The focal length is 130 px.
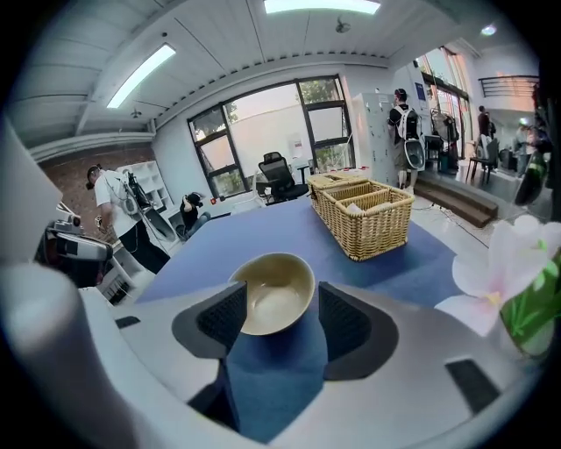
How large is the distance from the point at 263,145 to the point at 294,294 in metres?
3.148

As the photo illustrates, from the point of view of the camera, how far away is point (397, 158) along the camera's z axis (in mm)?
1971

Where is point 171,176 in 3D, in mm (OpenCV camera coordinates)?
(-2896, -1125, 2701)

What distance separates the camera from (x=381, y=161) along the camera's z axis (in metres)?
2.053

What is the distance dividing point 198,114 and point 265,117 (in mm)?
1669

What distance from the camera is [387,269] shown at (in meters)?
0.171

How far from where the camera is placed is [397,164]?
202.1 centimetres

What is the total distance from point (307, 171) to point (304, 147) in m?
0.809

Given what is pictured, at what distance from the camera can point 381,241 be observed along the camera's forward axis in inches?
7.46

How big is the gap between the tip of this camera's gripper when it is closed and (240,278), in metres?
0.102

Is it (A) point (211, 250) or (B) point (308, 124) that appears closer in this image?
(A) point (211, 250)

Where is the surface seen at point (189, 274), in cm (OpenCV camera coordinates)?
(-23.6, 13.7, 27.7)

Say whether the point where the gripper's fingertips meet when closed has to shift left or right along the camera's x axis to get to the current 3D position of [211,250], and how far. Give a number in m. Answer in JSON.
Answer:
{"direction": "left", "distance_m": 0.208}

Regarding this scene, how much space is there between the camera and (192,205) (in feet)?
6.472

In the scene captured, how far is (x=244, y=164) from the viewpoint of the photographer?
9.581 feet

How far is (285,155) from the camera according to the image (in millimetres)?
2805

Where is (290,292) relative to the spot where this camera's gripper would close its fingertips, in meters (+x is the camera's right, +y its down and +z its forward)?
(0.017, 0.054, 0.074)

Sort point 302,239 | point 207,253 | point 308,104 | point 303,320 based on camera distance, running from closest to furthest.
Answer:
point 303,320 → point 302,239 → point 207,253 → point 308,104

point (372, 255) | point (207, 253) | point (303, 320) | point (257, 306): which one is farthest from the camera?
point (207, 253)

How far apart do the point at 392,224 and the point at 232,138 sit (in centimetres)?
338.6

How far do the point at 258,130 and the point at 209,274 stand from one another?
10.372ft

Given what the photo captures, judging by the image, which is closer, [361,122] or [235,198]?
[361,122]

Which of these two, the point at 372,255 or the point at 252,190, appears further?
the point at 252,190

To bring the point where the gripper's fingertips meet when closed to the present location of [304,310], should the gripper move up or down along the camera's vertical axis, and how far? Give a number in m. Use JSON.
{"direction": "down", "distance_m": 0.038}

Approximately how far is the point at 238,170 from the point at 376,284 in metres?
3.328

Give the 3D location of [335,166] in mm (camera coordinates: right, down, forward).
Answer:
(1220, -1288, 2892)

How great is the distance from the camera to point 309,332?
130mm
